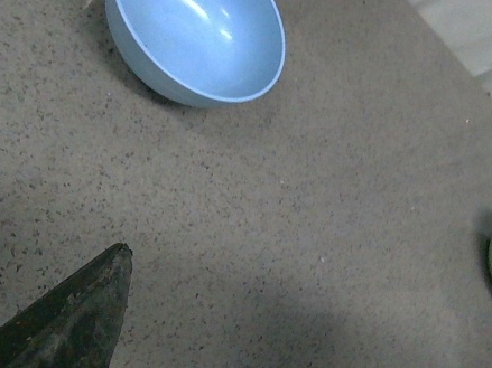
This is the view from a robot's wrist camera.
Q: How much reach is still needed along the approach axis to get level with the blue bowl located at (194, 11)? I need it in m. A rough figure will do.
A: About 0.29 m.
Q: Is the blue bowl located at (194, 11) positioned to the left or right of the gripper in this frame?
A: Left, judging by the image.
